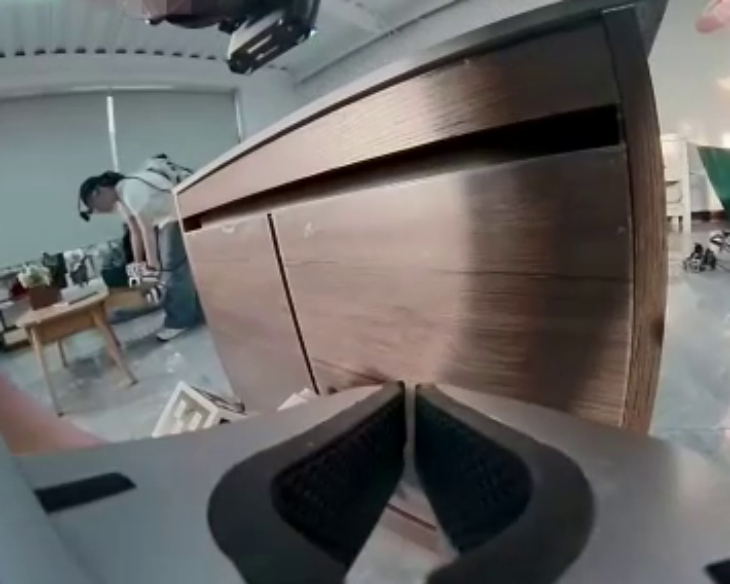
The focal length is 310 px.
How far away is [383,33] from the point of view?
120.85 inches

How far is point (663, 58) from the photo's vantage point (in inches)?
61.00

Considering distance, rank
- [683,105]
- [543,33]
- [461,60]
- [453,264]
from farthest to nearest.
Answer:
1. [683,105]
2. [453,264]
3. [461,60]
4. [543,33]

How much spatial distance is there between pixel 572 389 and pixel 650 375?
0.200ft

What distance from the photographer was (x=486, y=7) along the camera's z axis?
2313 millimetres

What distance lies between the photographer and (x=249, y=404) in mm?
803

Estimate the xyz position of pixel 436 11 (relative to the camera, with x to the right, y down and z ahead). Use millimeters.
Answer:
(772, -3301, 2647)

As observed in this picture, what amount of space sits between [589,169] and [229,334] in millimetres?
724

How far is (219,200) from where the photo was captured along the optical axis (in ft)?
1.624

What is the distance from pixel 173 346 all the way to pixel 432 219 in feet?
7.657

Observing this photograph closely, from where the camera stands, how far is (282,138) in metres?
0.329

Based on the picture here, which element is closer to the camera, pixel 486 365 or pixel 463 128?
pixel 463 128

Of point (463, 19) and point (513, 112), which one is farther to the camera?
point (463, 19)

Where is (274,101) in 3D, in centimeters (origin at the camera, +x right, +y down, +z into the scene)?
(-152.3, -291.5, 424.3)

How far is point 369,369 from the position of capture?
0.376m

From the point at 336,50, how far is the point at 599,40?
4764mm

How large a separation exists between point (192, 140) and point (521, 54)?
4.851 metres

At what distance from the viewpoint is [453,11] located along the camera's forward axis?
2.540m

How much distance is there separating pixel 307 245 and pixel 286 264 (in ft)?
0.199

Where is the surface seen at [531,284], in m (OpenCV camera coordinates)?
(0.119, -0.002, 0.204)

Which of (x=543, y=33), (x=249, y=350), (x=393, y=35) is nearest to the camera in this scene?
(x=543, y=33)

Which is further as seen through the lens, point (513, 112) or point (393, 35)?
point (393, 35)

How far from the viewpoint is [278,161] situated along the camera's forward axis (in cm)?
34.8
